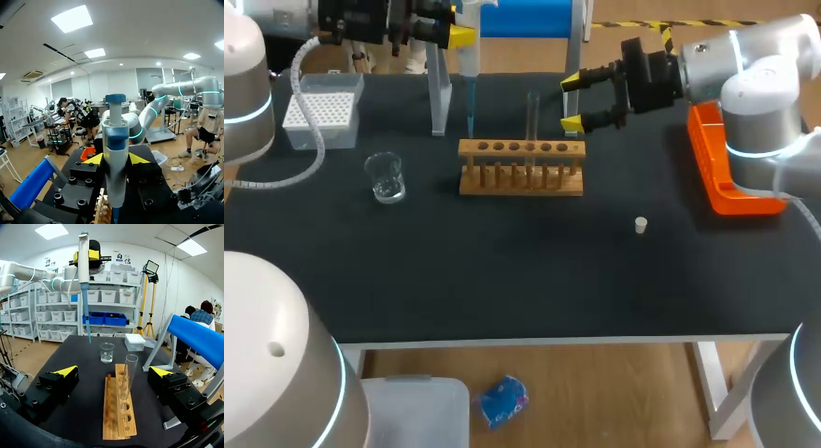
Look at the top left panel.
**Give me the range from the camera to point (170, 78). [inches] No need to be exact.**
approx. 198in

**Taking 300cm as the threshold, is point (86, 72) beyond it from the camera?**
yep

